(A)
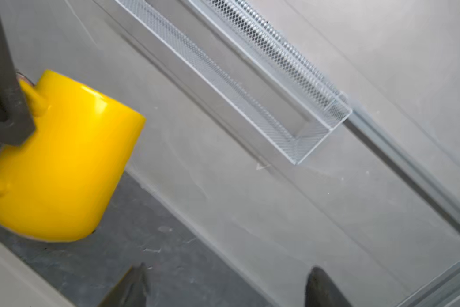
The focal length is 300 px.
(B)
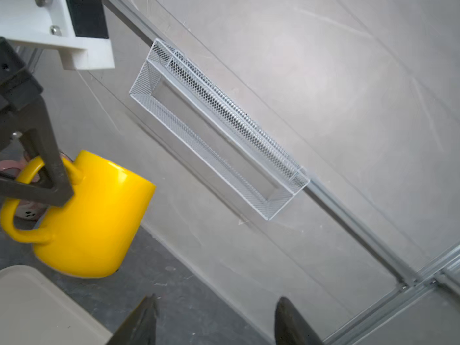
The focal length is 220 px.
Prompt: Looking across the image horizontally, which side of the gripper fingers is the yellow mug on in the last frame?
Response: left

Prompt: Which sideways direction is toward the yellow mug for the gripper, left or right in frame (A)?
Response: left

